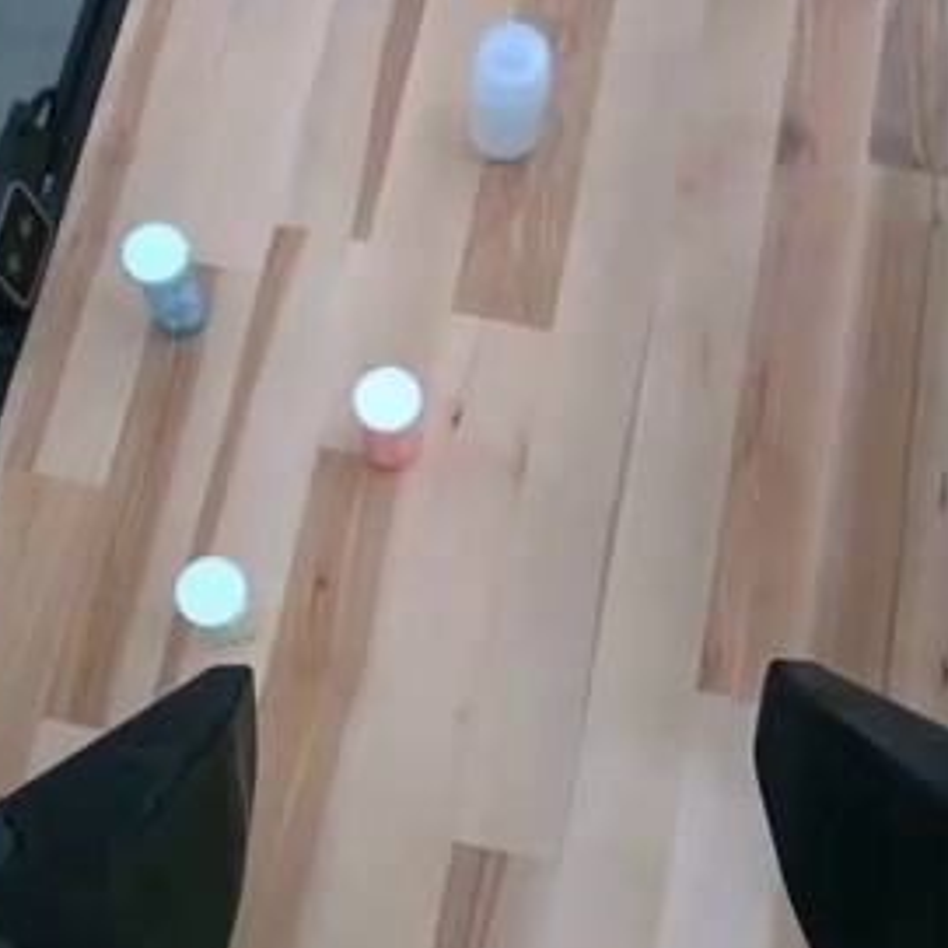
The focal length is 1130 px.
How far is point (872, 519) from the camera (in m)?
0.49
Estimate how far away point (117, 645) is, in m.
0.48
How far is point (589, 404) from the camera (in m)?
0.50
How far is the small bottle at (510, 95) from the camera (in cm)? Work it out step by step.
Physical size ≈ 6.1 cm
Endpoints: (506, 160), (516, 24)
Size in the image = √((516 − 506)² + (160 − 24)²) = 136 px
Distance = focal length × physical size / size in the image = 1130 × 6.1 / 136 = 50.7 cm
